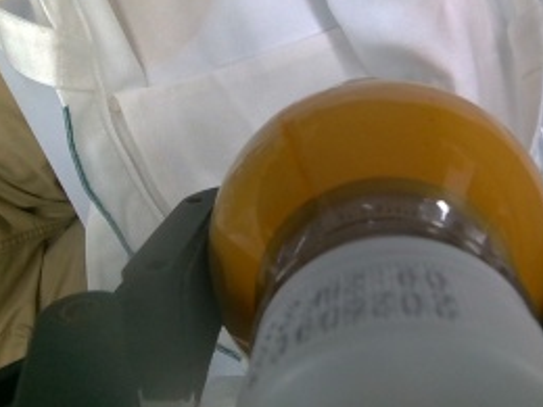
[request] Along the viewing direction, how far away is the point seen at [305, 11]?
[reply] approximately 25.1 cm
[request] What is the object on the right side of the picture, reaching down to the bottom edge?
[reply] It is a bottle with an amber-orange body and a pale grey cap with printed characters on it.
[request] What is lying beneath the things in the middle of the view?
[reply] White fabric with a dark green thread line.
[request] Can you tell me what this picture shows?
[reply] A close-up view shows an amber-orange bottle with a pale printed cap beside a dark gripper finger, over white cloth, with some tan fabric at the left edge.
